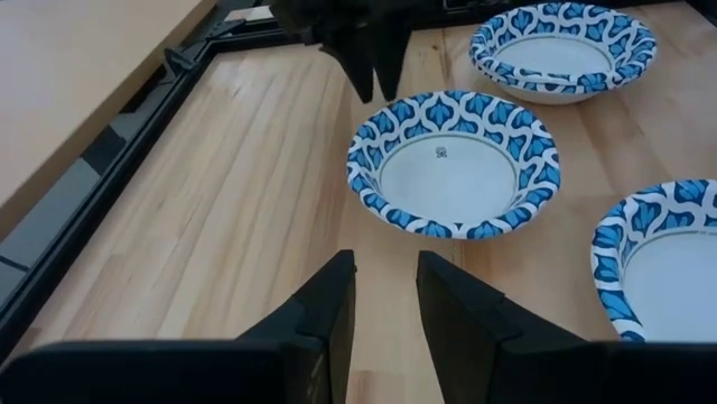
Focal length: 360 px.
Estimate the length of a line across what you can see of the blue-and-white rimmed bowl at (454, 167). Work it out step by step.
True span ≈ 17.5 cm
Edges: (347, 164), (558, 164)
Apparent span = 558 - 347 = 211 px
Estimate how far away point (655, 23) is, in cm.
48.6
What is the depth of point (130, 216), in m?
0.404
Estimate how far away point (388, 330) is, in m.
0.275
